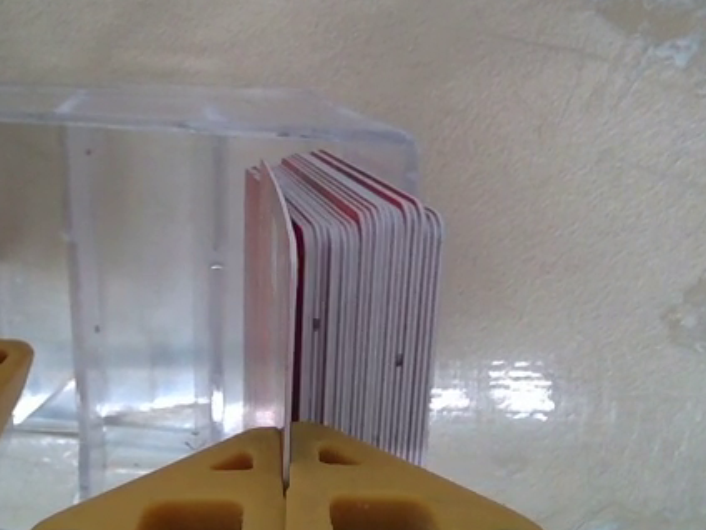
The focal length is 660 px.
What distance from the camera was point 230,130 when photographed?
156mm

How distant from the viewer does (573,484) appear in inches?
7.72

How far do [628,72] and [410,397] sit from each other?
10.2cm

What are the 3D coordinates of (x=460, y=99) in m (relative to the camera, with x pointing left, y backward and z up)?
(-0.026, -0.164, 0.041)

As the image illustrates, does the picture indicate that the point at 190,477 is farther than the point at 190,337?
No

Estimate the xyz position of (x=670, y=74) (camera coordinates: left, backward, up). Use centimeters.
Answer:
(-7.5, -16.0, 4.5)

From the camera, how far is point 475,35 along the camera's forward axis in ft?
0.522

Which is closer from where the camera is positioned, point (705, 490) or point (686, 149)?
point (686, 149)

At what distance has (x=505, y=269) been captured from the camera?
177 millimetres

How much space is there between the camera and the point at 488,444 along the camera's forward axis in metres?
0.193

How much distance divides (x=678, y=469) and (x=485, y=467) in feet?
0.169

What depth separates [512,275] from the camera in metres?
0.178

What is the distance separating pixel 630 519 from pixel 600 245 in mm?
82

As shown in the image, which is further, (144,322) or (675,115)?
(144,322)

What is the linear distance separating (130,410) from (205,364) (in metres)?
0.029

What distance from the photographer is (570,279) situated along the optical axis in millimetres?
177

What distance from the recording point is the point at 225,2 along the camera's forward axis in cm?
15.8
